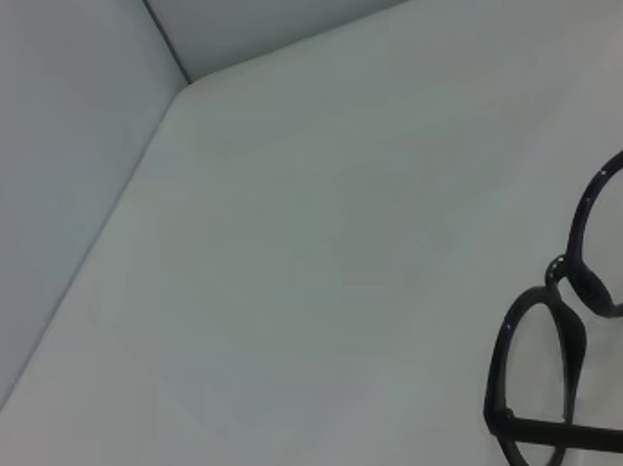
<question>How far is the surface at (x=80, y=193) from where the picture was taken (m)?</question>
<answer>Close to 0.654 meters.</answer>
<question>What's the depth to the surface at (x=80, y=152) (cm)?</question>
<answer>Approximately 66.7 centimeters.</answer>
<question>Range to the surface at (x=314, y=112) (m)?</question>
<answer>About 0.684 meters from the camera.</answer>
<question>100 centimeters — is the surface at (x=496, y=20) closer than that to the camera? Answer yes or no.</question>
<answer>yes</answer>
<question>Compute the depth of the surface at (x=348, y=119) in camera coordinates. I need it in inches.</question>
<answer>About 25.7 inches.</answer>
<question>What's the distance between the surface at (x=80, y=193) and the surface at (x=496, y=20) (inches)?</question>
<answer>It comes to 10.8 inches.</answer>
